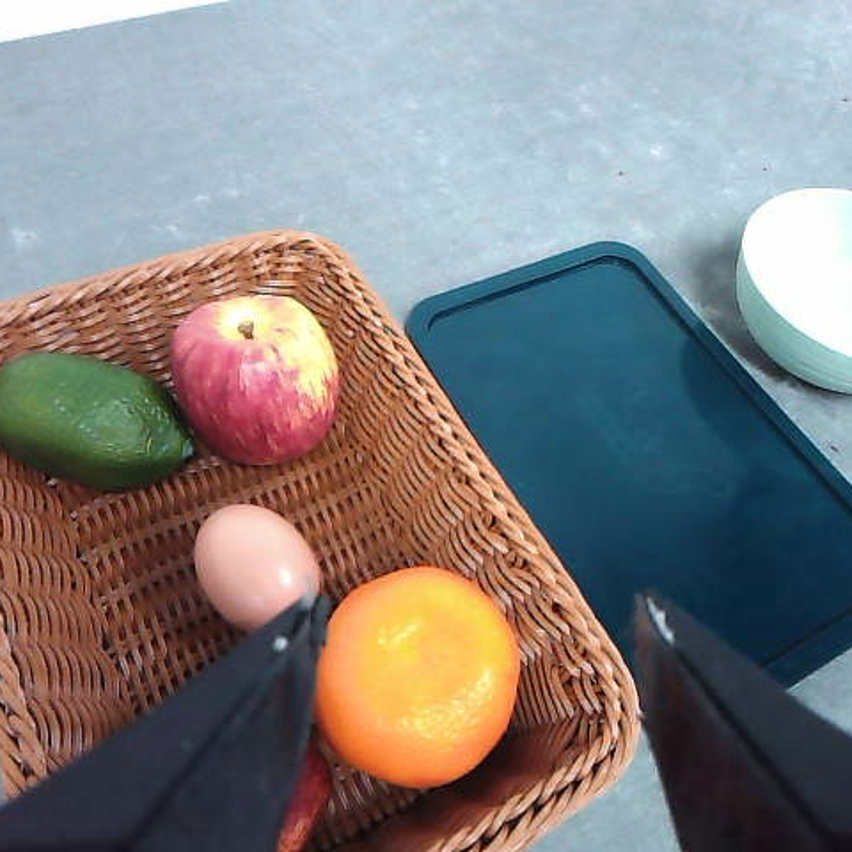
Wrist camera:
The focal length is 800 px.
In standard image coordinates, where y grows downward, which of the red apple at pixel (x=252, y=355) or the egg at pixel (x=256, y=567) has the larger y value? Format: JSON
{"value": "the egg"}

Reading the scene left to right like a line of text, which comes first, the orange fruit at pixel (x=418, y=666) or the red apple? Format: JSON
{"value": "the red apple"}

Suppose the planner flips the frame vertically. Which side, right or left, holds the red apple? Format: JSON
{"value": "left"}

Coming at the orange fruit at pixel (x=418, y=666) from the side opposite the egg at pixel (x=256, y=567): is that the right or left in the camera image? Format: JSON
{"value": "right"}

